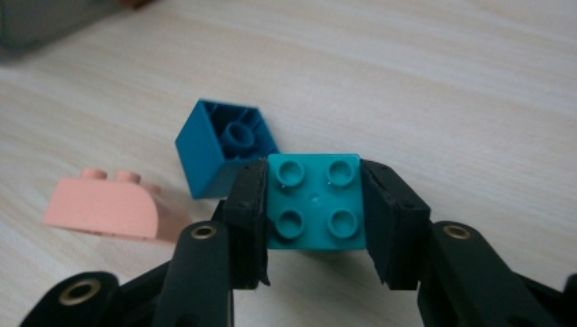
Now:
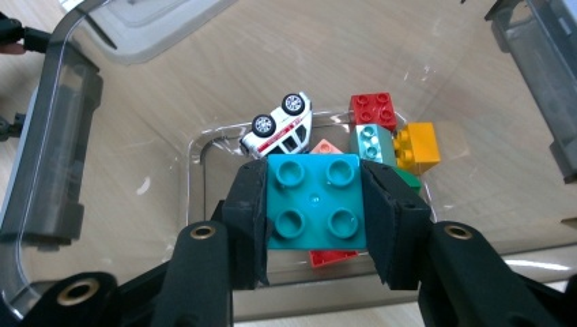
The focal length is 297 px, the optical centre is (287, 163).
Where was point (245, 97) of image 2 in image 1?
out of view
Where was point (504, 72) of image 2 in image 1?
out of view
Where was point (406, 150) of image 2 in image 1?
out of view
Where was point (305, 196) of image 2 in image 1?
moved
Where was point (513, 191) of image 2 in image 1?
out of view
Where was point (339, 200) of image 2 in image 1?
moved
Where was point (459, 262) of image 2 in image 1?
on the gripper
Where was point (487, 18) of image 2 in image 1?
out of view
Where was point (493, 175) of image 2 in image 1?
out of view
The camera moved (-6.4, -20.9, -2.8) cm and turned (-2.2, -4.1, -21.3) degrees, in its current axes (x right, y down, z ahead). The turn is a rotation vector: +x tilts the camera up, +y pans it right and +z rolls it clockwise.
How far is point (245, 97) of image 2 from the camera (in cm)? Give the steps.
Match in image 1: out of view, so can't triangulate
Depth ≈ 27.9 cm
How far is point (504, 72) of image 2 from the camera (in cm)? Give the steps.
Match in image 1: out of view, so can't triangulate
Depth ≈ 27.6 cm
